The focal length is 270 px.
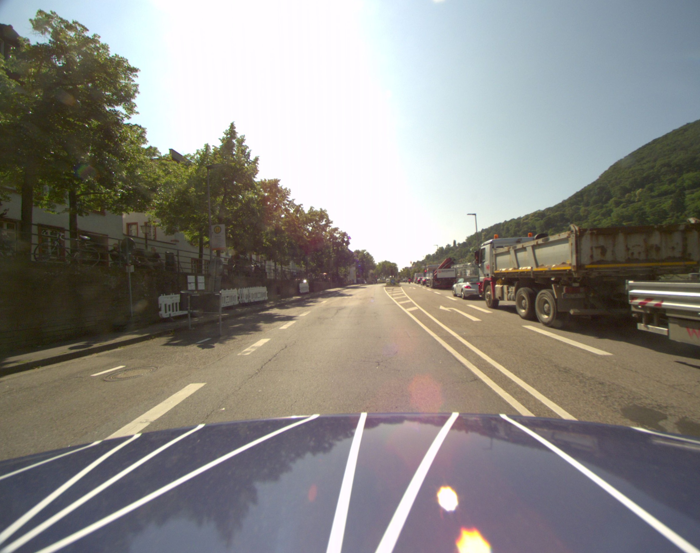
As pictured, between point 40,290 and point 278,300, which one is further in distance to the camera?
point 278,300

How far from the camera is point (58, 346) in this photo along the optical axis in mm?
7765

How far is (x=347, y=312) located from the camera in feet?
42.8

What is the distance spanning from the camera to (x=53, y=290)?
7.76 m

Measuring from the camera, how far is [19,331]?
7.06 meters

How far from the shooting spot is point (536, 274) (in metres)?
7.83

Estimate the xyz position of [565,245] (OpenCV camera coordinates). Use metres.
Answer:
(5.39, -0.78, 6.47)

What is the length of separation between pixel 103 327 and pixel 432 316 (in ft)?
36.8

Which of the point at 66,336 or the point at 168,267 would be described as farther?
the point at 168,267

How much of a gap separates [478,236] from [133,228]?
3534cm

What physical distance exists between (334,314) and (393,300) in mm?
7076

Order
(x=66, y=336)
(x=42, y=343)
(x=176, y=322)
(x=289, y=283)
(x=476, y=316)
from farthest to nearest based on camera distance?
(x=289, y=283), (x=176, y=322), (x=476, y=316), (x=66, y=336), (x=42, y=343)

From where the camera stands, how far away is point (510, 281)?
31.9 ft

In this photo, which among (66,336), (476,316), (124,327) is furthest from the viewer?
(476,316)

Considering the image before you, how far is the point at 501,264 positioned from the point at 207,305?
1061 cm

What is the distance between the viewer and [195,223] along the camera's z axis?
18.5m

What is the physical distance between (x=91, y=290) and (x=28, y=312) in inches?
59.2

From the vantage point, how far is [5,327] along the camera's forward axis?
6829mm

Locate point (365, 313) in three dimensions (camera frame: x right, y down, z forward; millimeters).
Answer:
(764, 1761, 12786)

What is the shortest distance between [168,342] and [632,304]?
11.0m

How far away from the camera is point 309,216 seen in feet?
96.8

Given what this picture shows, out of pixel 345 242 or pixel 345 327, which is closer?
pixel 345 327

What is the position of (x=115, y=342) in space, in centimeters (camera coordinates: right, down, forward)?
(-664, 188, 806)
